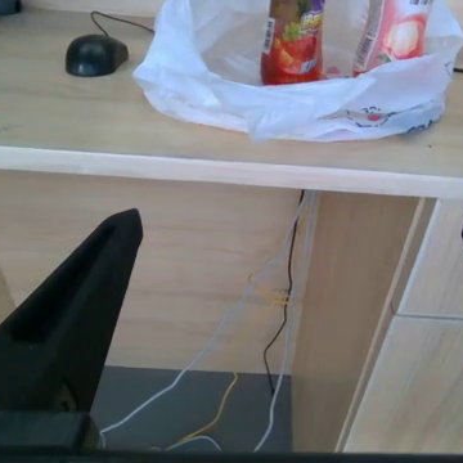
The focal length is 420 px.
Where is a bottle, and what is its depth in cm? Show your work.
Position in the image: (291, 58)
Edge pixels: (266, 41), (321, 43)
Apparent span = √((321 - 266)² + (43 - 41)²) = 55 px
True span ≈ 5.4 cm
Distance = focal length · true span / apparent span = 420 · 5.4 / 55 = 41.2 cm
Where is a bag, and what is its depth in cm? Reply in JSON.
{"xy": [196, 75], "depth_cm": 27.7}
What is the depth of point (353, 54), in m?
0.441
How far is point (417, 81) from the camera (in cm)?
36.1
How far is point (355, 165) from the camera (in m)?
0.318
